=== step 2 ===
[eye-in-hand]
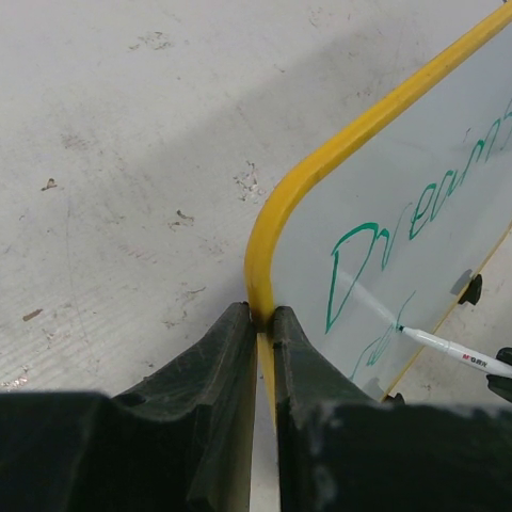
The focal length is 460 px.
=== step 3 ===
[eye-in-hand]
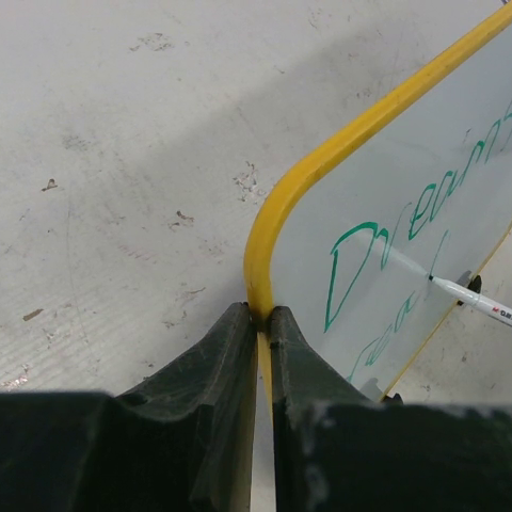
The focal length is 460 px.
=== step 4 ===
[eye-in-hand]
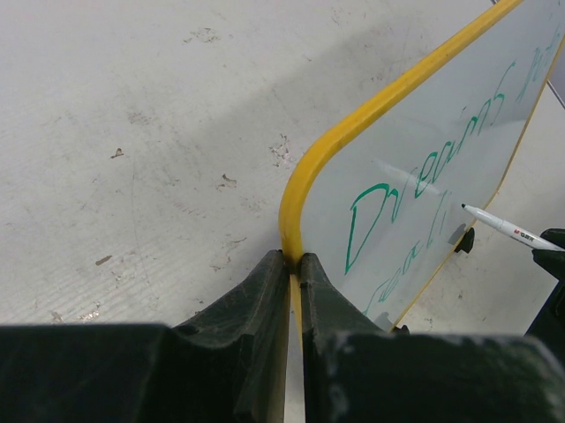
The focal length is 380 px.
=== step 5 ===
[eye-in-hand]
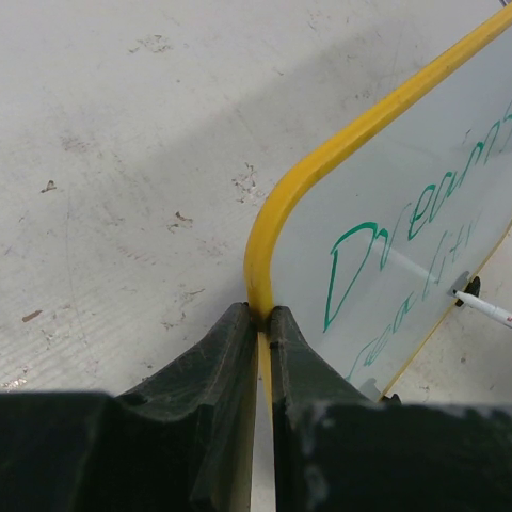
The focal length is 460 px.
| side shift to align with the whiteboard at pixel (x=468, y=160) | 10cm to the right |
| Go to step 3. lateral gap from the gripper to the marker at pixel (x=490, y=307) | 13cm to the right |
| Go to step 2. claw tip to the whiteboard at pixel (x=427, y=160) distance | 10cm |
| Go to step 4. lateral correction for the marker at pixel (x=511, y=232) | right |
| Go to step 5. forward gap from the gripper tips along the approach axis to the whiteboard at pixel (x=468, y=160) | 12cm |
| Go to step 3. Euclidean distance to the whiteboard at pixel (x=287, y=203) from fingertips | 4cm |
